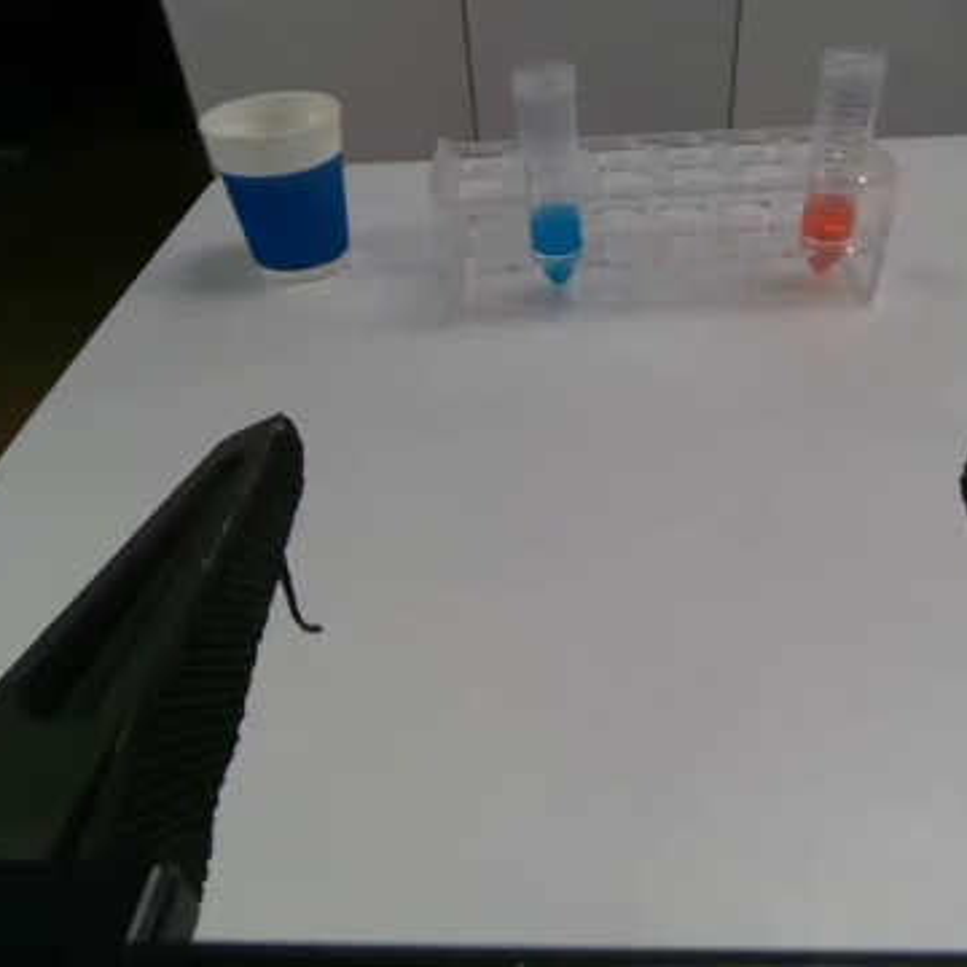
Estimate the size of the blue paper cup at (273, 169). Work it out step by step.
True size ≈ 10.6 cm
Edges: (268, 95), (281, 280)
Size in the image = √((281 - 268)² + (280 - 95)²) = 185 px
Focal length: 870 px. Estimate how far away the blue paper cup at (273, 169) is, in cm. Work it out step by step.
Depth = focal length · true size / size in the image = 870 · 10.6 / 185 = 49.8 cm
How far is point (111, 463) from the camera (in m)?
0.40
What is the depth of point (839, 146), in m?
0.44
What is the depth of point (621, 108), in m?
1.32
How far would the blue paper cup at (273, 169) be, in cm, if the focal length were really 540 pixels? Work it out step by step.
Depth = focal length · true size / size in the image = 540 · 10.6 / 185 = 30.9 cm
